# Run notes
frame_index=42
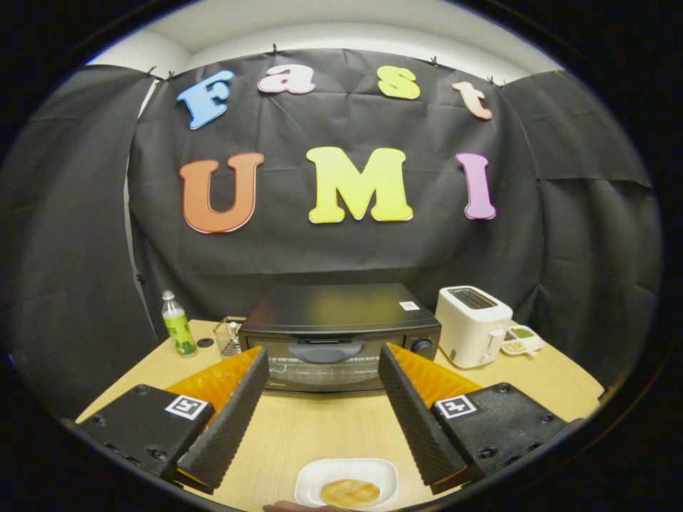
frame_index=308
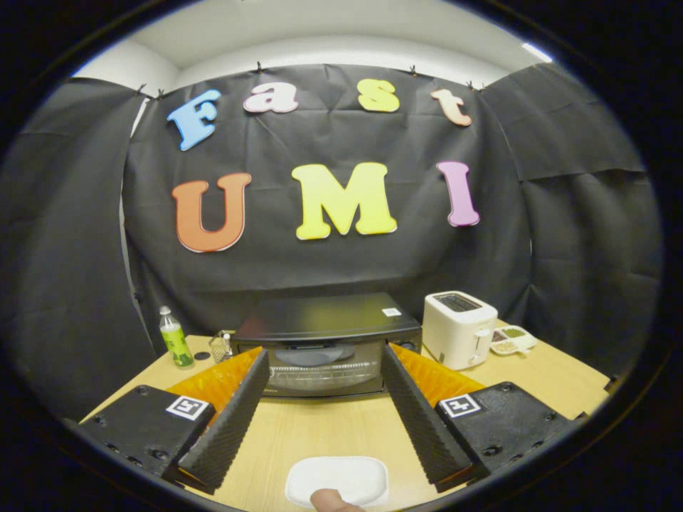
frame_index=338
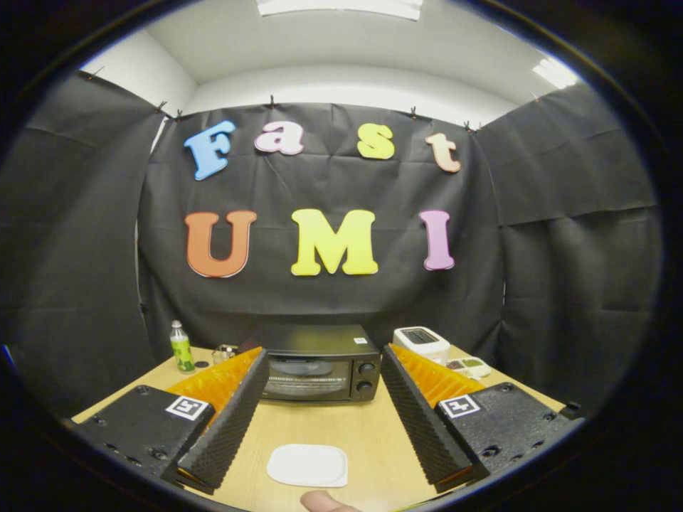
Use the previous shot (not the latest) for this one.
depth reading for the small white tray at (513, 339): 47.6 centimeters
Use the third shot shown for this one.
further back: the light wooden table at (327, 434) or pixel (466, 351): Pixel (466, 351)
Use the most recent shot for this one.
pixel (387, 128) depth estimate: 105.2 centimeters
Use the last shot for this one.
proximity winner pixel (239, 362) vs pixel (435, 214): Pixel (239, 362)
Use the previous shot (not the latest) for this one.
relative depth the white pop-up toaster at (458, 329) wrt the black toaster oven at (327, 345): 7.8 centimeters
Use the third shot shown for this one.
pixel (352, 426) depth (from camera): 38.5 centimeters
